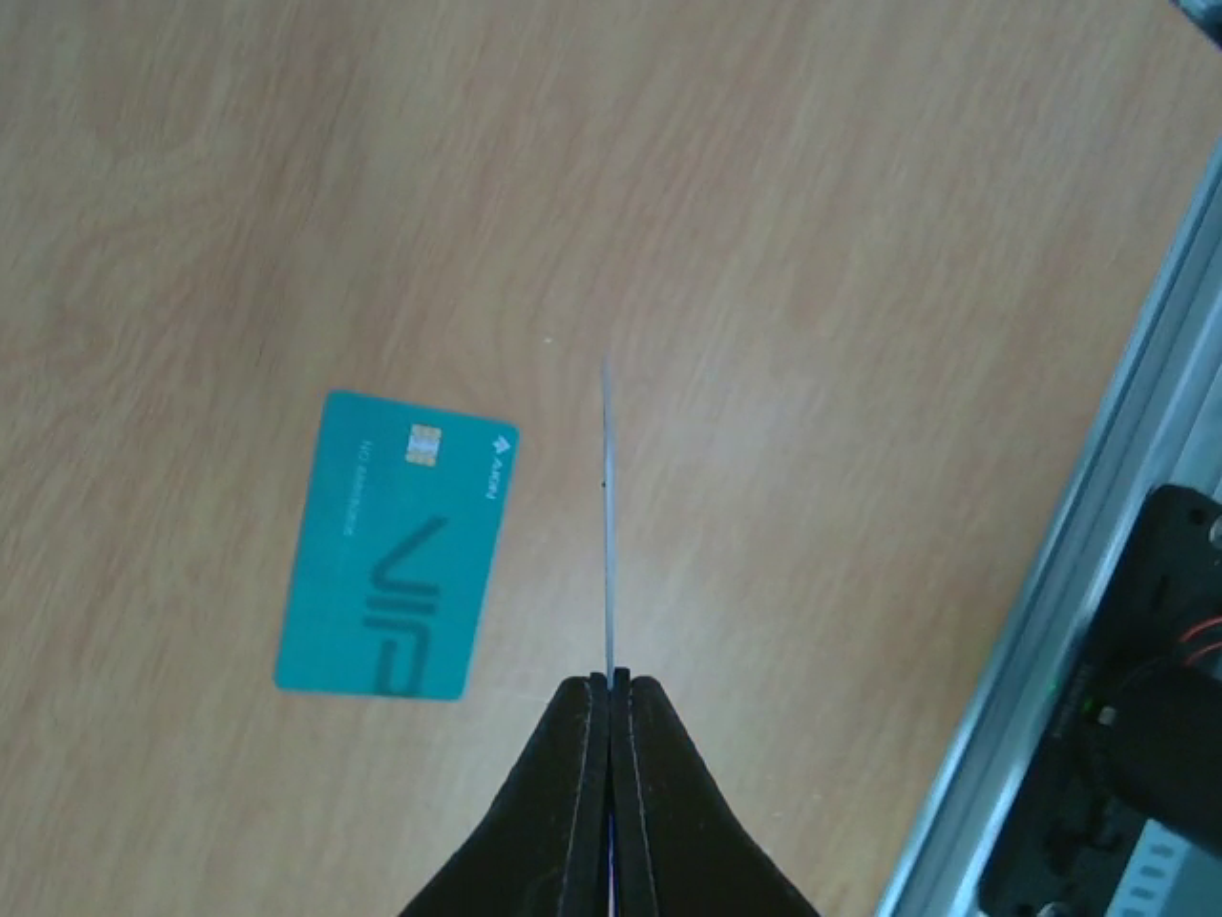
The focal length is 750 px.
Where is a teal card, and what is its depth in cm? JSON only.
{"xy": [409, 482], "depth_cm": 20.9}
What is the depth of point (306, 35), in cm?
18.5
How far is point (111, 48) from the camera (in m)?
0.172
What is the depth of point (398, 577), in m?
0.213
